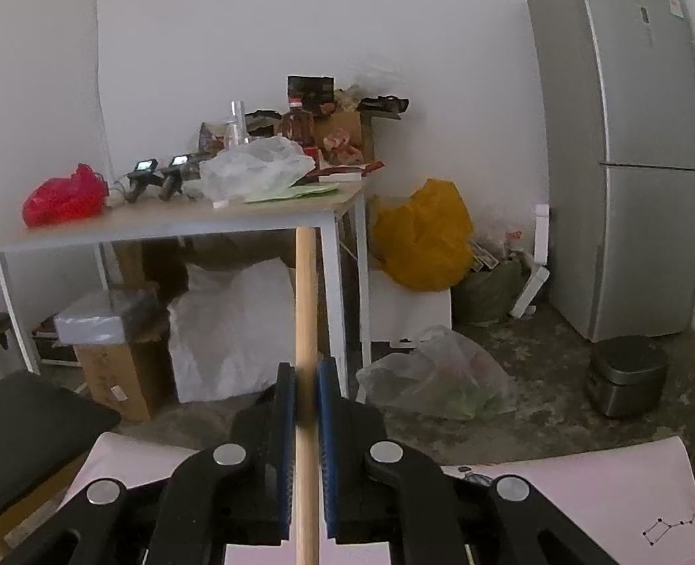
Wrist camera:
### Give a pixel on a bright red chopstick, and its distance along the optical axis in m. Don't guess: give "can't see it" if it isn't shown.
can't see it

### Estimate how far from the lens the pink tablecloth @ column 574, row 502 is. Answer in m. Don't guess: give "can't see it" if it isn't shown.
It's roughly 0.33m from the lens.

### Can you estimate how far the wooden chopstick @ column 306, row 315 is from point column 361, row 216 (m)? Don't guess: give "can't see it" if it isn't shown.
Just about 1.21m.

